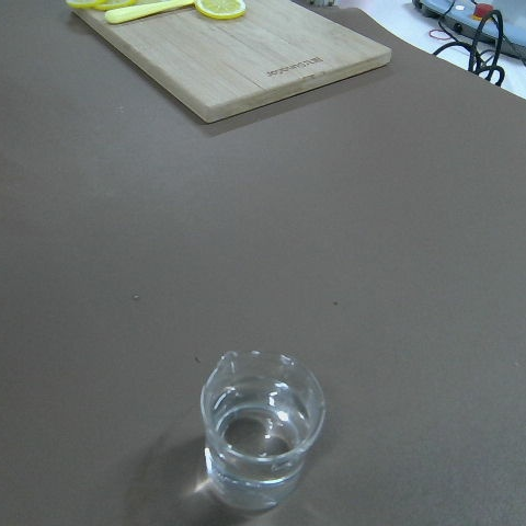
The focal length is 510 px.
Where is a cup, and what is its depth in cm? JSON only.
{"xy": [263, 402], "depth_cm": 24.4}
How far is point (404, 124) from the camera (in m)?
0.474
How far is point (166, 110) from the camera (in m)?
0.482
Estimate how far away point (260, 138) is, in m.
0.450
